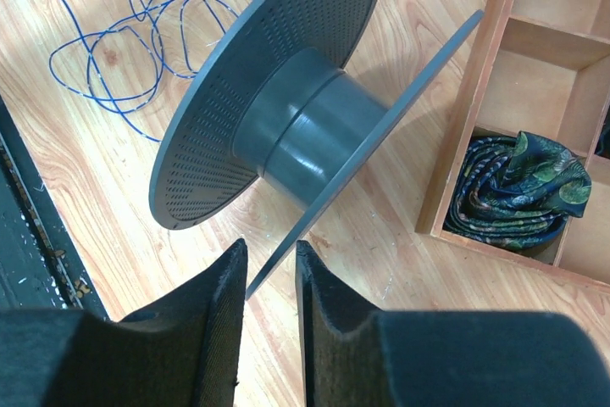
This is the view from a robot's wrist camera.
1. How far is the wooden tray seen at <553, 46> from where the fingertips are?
Approximately 29.1 cm.
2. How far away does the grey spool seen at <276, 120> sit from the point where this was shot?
Approximately 17.0 cm.
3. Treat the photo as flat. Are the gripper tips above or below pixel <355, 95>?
Below.
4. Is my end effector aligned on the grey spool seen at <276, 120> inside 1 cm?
No.
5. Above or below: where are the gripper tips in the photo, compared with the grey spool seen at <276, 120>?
Below.
